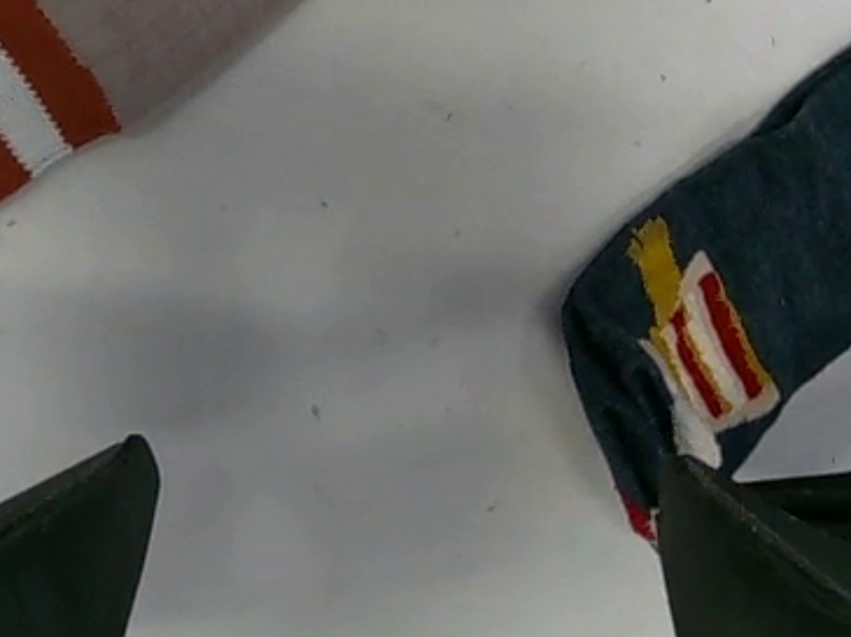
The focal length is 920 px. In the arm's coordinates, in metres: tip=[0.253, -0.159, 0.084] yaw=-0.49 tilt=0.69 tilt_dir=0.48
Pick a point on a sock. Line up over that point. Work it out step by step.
Sock: at (756, 271)
Going straight down, the gripper lands at: (279, 340)
Error right in the picture ≈ 0.130 m
Error up in the picture ≈ 0.008 m
Picture right, in the arm's axes = (cos(yaw), sin(yaw)) = (cos(-0.49), sin(-0.49)) = (0.882, -0.471)
Picture up, in the arm's axes = (-sin(yaw), cos(yaw)) = (0.471, 0.882)
Move = error right · picture right + error up · picture up = 0.130 · (0.882, -0.471) + 0.008 · (0.471, 0.882) = (0.118, -0.054) m
Goal = tip + move = (0.253, -0.159) + (0.118, -0.054) = (0.371, -0.213) m
Distance to move = √(0.118² + (-0.054)²) = 0.130 m
Lined up before moving (within 0.02 m)? 0.130 ≥ 0.02, so no
